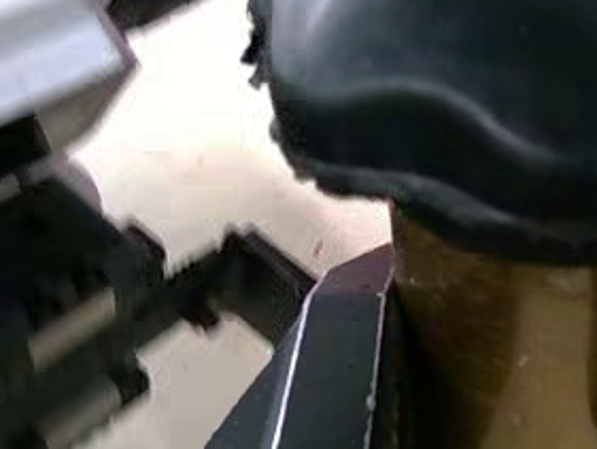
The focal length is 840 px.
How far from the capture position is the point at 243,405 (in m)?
0.068

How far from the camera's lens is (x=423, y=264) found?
0.069 meters

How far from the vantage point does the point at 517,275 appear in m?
0.063

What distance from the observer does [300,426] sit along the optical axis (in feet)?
0.212

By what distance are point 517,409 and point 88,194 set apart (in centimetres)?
11.8

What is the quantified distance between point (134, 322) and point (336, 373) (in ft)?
0.376

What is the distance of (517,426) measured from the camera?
0.243ft

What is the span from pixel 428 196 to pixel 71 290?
0.372 ft

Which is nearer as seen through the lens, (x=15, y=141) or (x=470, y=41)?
(x=470, y=41)

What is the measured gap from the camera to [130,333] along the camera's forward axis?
0.585ft

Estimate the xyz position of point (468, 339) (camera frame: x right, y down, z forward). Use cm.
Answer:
(1.5, 1.0, 7.0)

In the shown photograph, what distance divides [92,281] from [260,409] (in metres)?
0.103

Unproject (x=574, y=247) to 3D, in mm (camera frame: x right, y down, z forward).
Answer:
(20, 2, 59)

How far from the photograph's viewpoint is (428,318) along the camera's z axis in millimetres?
72

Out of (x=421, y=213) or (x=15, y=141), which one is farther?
(x=15, y=141)

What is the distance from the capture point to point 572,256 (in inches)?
2.35

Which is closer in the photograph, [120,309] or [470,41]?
[470,41]

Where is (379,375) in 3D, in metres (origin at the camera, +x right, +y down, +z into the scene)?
(0.007, 0.012, 0.068)

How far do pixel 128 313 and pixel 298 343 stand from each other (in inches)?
4.24

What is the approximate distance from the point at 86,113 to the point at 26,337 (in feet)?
0.138

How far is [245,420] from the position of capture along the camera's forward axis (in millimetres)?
67
